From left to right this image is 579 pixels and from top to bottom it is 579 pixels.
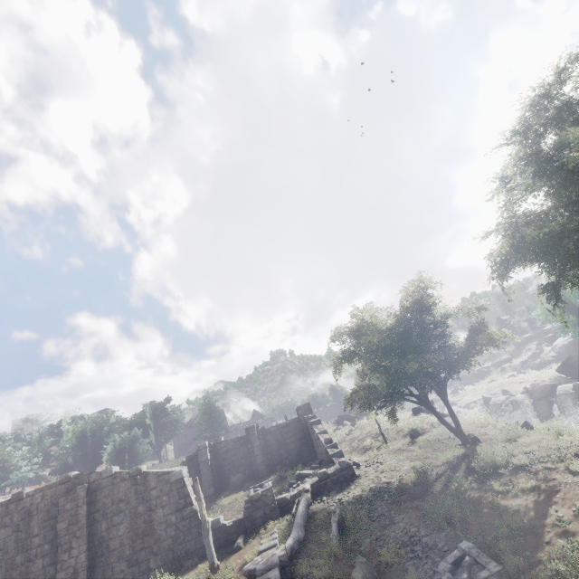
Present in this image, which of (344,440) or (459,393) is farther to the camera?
(459,393)

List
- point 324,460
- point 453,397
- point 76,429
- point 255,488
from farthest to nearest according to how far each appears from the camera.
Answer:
1. point 453,397
2. point 76,429
3. point 324,460
4. point 255,488

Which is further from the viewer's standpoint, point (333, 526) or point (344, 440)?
point (344, 440)

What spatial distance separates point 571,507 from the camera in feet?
26.7

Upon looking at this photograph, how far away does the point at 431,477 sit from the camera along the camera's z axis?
13.4 metres

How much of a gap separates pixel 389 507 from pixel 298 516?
424 cm

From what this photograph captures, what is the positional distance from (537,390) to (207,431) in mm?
46085

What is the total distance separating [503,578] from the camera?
6.82 m

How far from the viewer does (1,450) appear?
2211 inches

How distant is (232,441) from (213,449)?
1658 mm

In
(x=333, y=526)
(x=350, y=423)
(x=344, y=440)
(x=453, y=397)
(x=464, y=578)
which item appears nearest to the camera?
(x=464, y=578)

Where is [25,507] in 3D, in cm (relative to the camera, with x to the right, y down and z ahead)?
(-1381, 1144, 1516)

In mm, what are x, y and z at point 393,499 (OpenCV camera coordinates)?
(4591, 9241, 12719)

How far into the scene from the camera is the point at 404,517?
1105 cm

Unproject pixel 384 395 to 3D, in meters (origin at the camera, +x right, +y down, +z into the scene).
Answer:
(5.44, 6.06, 16.50)

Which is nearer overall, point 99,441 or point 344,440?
point 344,440

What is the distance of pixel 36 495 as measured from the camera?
50.6 feet

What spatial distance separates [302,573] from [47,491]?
47.7ft

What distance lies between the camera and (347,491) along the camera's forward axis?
1532 centimetres

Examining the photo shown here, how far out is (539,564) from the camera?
6.72m

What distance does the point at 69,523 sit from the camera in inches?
576

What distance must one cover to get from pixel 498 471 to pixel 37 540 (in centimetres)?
2163

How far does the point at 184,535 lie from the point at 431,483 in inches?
496
